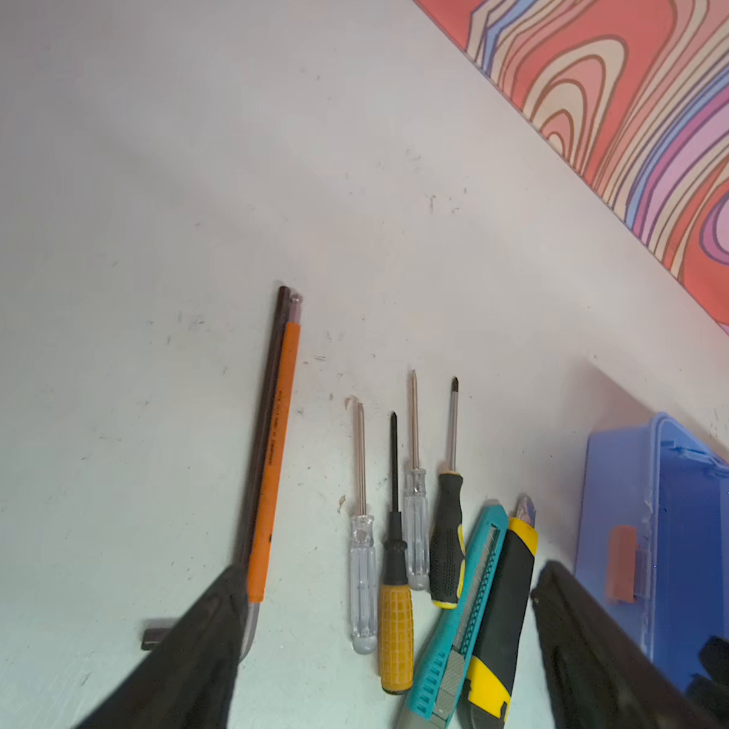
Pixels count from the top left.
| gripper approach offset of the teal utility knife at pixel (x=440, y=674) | 9 cm. |
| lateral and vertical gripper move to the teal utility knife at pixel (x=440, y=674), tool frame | Right by 3 cm, down by 20 cm. |
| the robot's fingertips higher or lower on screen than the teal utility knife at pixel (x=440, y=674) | Higher. |
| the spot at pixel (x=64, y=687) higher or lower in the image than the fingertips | Lower. |
